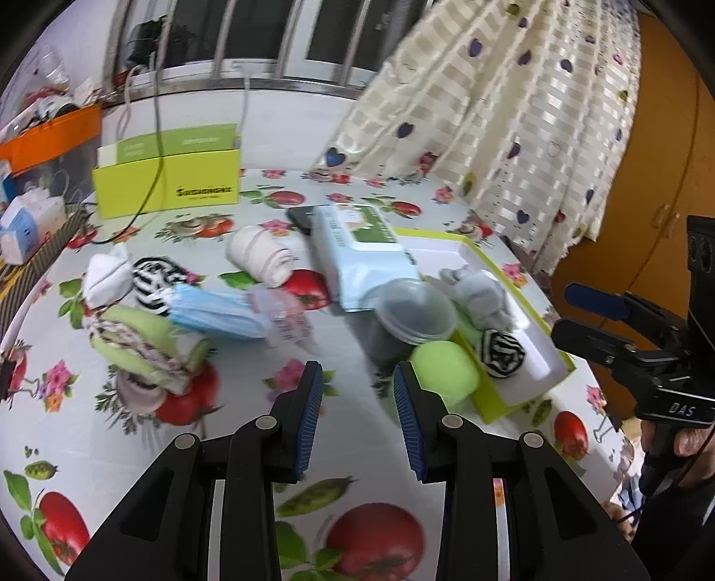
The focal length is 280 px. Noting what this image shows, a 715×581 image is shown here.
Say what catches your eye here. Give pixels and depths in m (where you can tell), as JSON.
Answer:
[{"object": "clear lidded cup", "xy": [411, 315]}, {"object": "blue face mask", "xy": [214, 313], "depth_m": 0.187}, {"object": "lime-green ball", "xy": [442, 371], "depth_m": 0.175}, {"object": "table", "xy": [367, 452], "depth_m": 0.180}, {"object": "yellow-green carton", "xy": [170, 188], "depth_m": 0.340}, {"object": "green patterned roll", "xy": [143, 349], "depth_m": 0.154}]

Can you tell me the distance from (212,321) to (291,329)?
61 millimetres

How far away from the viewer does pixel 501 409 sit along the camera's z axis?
0.20 m

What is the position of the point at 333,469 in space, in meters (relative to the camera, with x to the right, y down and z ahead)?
(-0.015, 0.118, 0.165)

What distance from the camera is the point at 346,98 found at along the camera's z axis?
48.6 cm

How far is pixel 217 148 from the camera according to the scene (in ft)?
1.10

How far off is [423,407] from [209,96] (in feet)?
2.10

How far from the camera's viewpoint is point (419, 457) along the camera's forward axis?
0.233ft

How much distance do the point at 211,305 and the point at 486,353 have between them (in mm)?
251

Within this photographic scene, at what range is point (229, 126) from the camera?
1.065 feet

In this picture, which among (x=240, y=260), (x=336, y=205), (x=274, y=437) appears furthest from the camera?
(x=336, y=205)

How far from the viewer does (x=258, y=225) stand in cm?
37.6

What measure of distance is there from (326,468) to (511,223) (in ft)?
2.99

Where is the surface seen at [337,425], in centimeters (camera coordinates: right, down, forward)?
(-1.4, 9.4, 19.2)

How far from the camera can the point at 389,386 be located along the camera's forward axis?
0.750 ft

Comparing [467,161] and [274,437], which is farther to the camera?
[467,161]

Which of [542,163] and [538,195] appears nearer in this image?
[542,163]

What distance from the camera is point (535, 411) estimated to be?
0.23m
